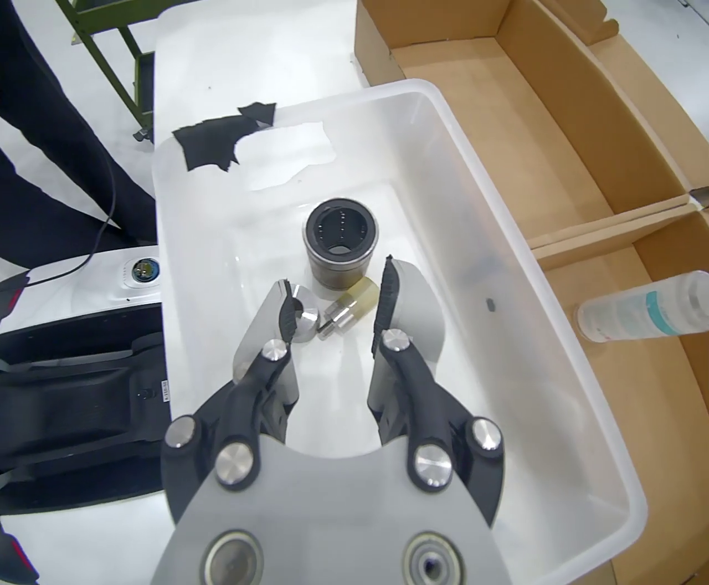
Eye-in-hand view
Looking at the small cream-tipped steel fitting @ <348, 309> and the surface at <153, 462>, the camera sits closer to the small cream-tipped steel fitting @ <348, 309>.
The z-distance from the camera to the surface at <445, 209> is 20.9 cm.
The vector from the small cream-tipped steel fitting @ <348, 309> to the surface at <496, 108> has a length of 30.1 cm.
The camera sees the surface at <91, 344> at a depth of 53.9 cm.
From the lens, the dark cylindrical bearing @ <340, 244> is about 22.8 cm away.
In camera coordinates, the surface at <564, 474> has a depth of 14.8 cm.
